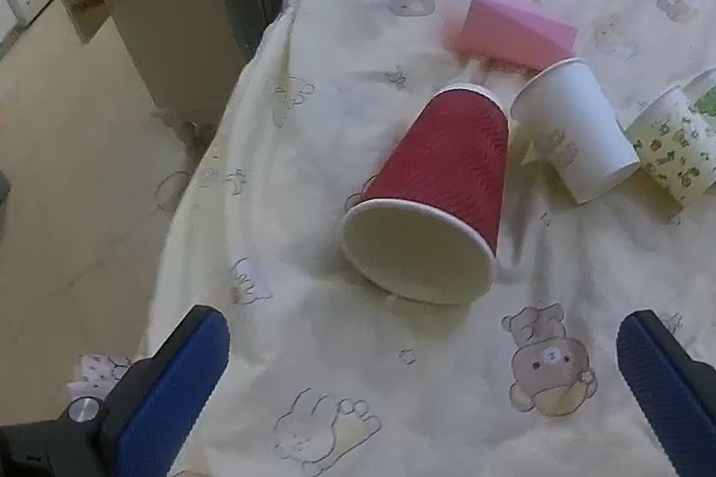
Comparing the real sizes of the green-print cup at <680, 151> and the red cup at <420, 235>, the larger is the red cup.
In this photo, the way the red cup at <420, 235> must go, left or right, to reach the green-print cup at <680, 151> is right.
